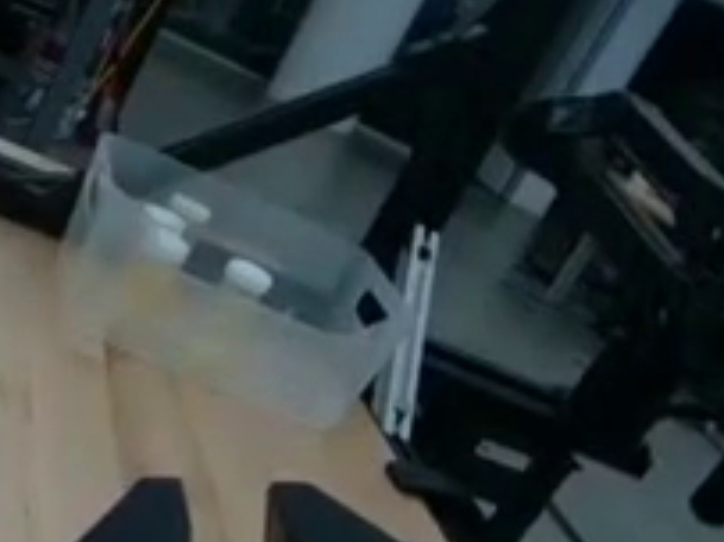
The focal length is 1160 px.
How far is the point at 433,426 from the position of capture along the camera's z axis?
86.8 cm

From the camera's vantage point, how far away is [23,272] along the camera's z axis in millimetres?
659

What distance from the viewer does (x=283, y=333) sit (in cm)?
65.5

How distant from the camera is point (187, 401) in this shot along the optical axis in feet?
2.02

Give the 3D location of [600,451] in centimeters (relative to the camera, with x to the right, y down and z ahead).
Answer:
(17.6, 13.9, 92.4)

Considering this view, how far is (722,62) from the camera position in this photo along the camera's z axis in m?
5.27

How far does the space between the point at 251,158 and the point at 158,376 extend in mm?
185

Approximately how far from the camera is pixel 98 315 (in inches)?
24.78

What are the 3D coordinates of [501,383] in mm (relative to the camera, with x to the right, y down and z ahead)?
(100, 86, 905)

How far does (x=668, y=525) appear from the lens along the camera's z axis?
3.40 metres

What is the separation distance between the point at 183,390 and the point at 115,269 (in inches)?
3.01

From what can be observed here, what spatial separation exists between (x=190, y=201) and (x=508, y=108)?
0.716 ft

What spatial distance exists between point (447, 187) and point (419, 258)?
0.05m

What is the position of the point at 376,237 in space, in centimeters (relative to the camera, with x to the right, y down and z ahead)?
(0.6, -2.2, 80.6)

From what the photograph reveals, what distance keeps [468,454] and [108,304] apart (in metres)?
0.35

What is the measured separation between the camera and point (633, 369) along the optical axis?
0.92 meters

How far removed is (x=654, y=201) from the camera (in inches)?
37.81
